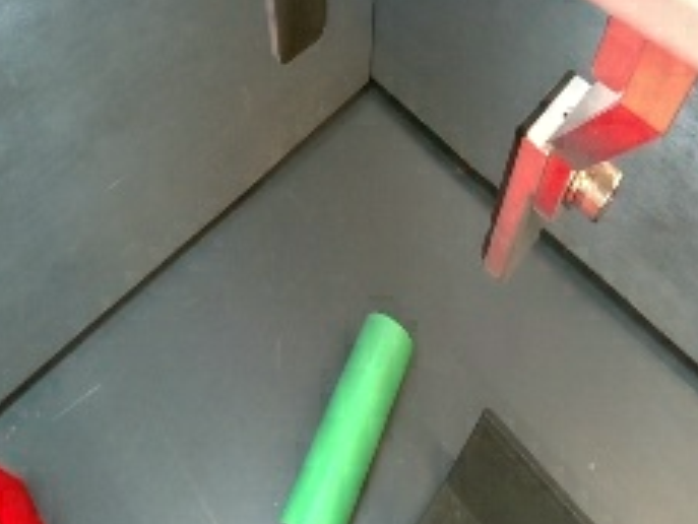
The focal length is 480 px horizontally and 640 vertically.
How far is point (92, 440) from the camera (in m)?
0.279
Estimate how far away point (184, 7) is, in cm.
32.5
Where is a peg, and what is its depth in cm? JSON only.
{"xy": [352, 437], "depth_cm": 25.0}
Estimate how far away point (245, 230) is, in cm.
34.7
